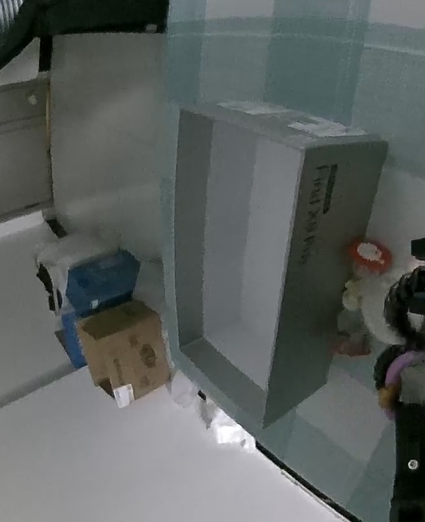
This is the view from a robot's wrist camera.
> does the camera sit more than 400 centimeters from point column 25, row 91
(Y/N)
N
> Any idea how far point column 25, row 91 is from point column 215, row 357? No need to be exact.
241 centimeters
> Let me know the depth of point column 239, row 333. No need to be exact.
31 centimeters
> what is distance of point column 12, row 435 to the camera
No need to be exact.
112 centimeters
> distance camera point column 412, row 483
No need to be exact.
14 centimeters
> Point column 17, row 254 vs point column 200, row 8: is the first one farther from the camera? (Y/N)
Y
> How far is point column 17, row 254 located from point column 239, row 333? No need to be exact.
221 centimeters
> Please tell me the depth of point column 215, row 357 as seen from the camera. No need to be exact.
29 centimeters
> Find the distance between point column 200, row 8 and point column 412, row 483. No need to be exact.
34 centimeters
